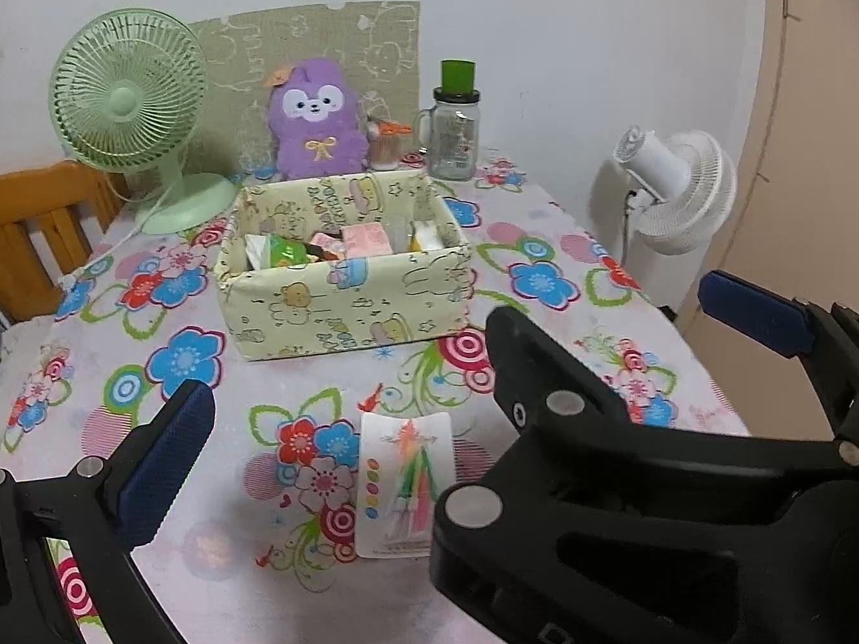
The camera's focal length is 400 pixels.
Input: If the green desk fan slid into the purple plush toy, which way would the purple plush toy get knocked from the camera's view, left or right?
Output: right
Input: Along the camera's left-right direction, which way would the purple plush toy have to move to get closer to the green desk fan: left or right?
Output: left
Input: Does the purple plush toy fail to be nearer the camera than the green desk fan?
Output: yes
